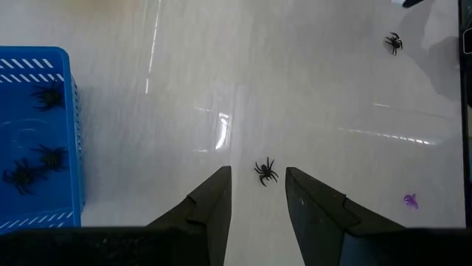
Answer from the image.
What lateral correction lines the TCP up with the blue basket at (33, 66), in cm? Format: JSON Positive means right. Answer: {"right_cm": -18.7}
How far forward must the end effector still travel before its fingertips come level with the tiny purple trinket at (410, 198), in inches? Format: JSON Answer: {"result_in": 8.0}
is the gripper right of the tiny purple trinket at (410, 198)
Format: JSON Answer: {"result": false}
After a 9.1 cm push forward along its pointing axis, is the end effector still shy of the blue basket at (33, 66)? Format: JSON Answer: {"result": true}
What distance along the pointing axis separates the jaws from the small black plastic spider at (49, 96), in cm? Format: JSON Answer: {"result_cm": 13.4}
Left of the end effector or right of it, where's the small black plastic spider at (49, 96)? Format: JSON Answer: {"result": "left"}
